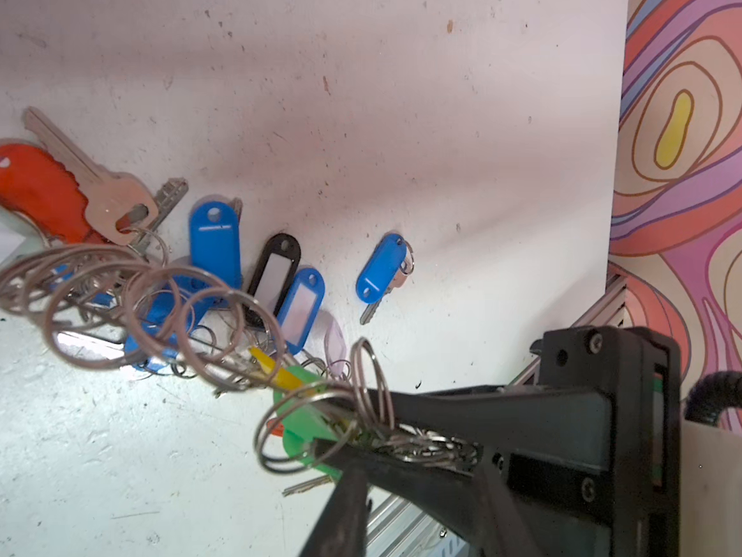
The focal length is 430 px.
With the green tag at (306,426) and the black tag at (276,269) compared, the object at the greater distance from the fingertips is the black tag.
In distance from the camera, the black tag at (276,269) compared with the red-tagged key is farther.
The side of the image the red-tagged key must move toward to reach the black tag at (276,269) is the right.
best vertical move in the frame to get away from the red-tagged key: down
